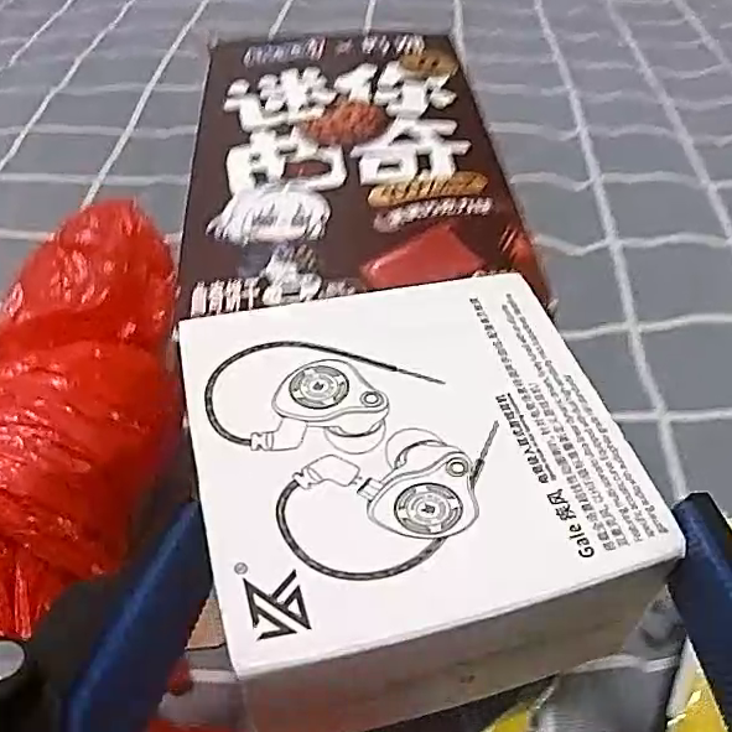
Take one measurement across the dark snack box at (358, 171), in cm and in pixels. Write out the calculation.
True size ≈ 8.8 cm
Endpoints: (190, 179), (502, 165)
Apparent size = √((502 - 190)² + (179 - 165)²) = 312 px
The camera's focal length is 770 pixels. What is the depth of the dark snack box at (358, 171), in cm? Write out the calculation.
Depth = focal length · true size / apparent size = 770 · 8.8 / 312 = 21.7 cm
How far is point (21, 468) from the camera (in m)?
0.126
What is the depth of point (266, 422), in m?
0.119
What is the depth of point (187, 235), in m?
0.188
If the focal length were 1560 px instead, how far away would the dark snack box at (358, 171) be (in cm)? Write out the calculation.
Depth = focal length · true size / apparent size = 1560 · 8.8 / 312 = 44.0 cm
